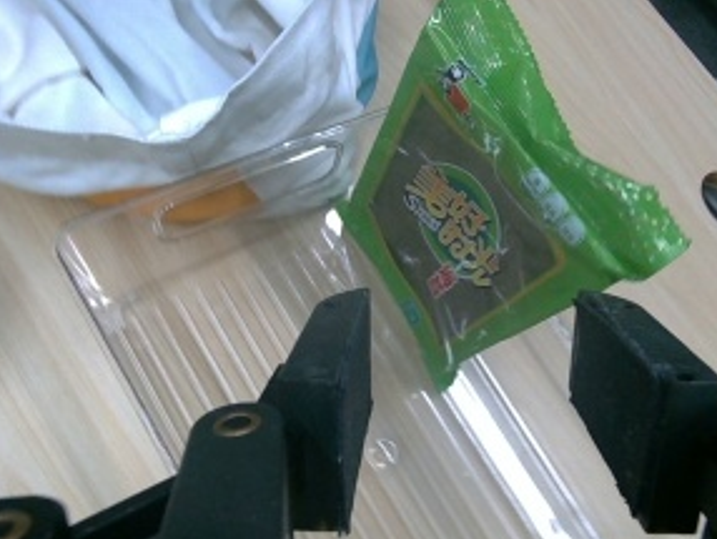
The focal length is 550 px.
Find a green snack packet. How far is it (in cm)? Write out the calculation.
Position in the image: (495, 224)
Endpoints: (412, 53), (560, 309)
Size in pixels = √((560 - 412)² + (309 - 53)²) = 296 px
Actual size ≈ 10.6 cm
Depth = focal length · actual size / size in pixels = 550 · 10.6 / 296 = 19.7 cm
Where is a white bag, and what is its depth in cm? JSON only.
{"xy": [68, 94], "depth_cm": 23.7}
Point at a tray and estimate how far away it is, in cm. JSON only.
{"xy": [201, 289], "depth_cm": 26.9}
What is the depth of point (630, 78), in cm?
41.5
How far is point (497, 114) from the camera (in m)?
0.179
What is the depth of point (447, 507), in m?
0.268
